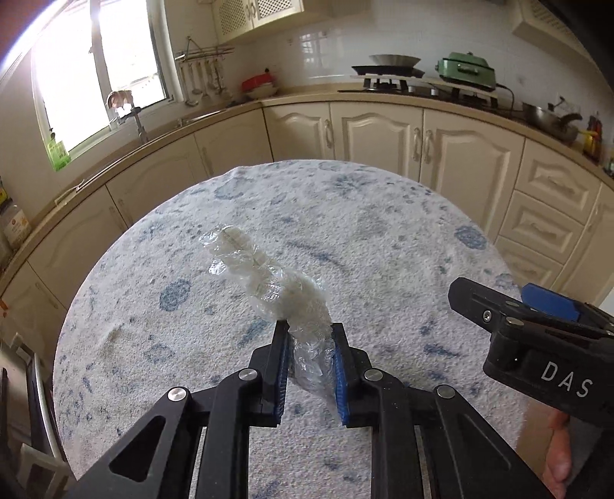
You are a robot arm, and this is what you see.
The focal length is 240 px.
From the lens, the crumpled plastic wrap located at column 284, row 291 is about 11.4 centimeters away.
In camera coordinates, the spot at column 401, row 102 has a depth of 66.9 centimeters.
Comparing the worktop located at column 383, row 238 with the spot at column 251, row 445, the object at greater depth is the worktop located at column 383, row 238.
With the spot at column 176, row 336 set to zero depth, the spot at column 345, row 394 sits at -11.5 centimeters.
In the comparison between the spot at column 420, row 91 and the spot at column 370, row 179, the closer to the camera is the spot at column 370, row 179.
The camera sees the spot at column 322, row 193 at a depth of 31.4 centimeters.
